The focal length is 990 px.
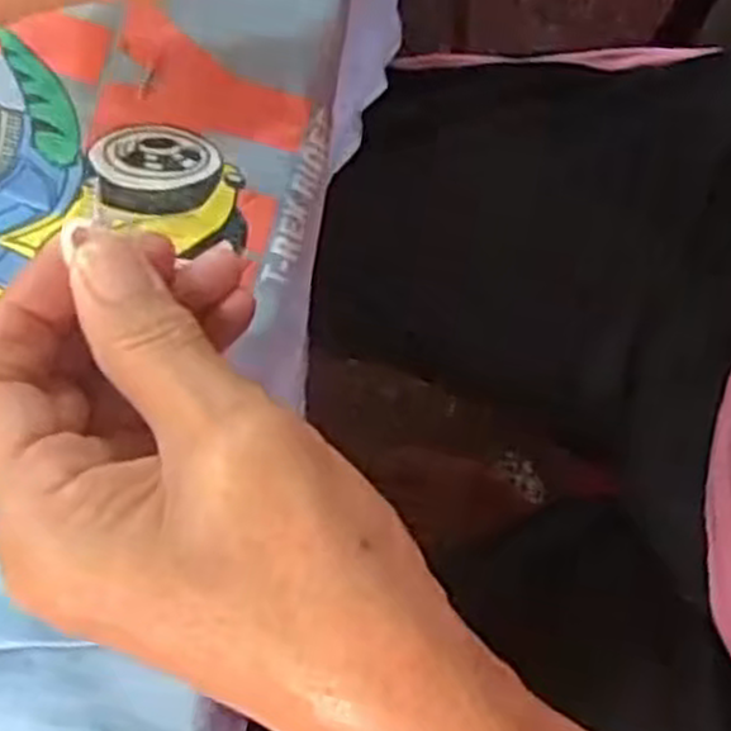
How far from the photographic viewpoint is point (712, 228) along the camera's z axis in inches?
16.02

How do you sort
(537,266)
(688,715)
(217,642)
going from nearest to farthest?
(217,642), (688,715), (537,266)

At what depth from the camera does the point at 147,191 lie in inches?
11.36

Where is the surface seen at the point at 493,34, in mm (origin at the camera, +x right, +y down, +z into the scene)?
(112, -291, 861)

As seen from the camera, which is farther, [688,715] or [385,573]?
[688,715]

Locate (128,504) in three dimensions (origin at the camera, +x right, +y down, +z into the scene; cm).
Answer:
(-4.7, 2.7, 19.3)

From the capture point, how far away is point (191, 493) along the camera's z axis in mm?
192

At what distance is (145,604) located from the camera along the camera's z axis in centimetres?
19.1

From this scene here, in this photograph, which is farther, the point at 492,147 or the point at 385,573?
the point at 492,147

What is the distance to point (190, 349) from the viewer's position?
210mm

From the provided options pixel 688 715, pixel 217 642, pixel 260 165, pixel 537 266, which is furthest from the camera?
pixel 537 266

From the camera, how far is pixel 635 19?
88.7 cm

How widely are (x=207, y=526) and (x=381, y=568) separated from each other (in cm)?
3.5

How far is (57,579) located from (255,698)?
0.150 ft

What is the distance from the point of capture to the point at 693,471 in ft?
1.334

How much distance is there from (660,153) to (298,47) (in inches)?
7.35

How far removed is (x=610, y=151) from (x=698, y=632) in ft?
0.648

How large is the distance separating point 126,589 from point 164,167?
0.144 m

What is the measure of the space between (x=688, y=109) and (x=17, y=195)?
0.284 meters

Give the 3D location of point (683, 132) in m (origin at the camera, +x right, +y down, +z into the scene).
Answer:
(0.134, -0.098, 0.419)

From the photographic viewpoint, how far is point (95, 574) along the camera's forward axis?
7.41 inches

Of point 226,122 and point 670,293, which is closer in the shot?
point 226,122

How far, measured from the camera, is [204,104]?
0.961ft
